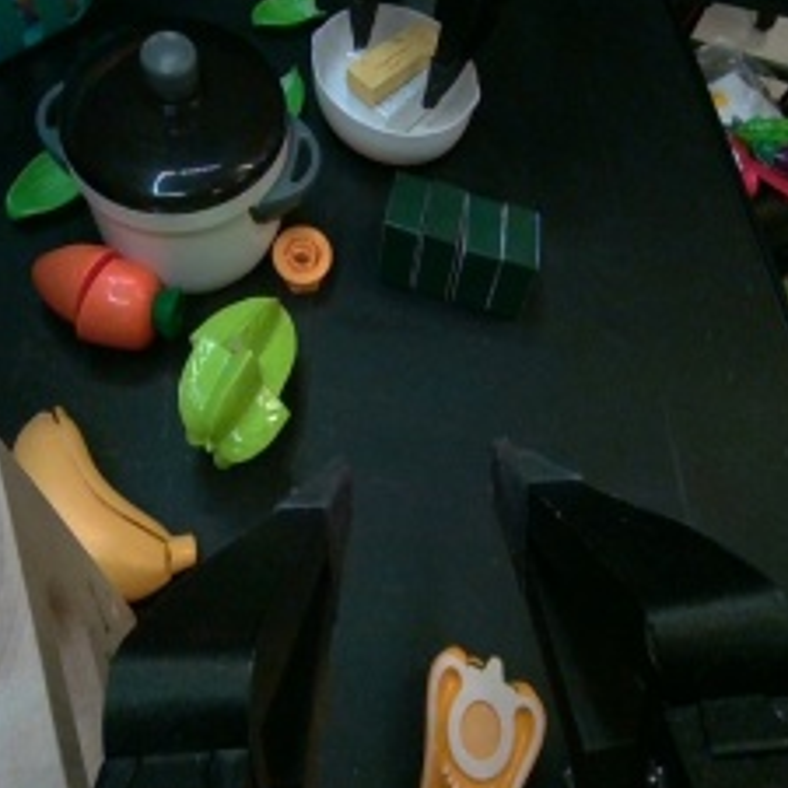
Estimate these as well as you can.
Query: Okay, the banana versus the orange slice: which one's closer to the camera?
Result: the banana
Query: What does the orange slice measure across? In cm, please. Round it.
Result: 4 cm
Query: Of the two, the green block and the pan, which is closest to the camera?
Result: the pan
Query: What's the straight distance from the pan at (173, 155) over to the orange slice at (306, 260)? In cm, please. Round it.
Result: 9 cm
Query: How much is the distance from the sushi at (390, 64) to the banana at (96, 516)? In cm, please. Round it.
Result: 30 cm
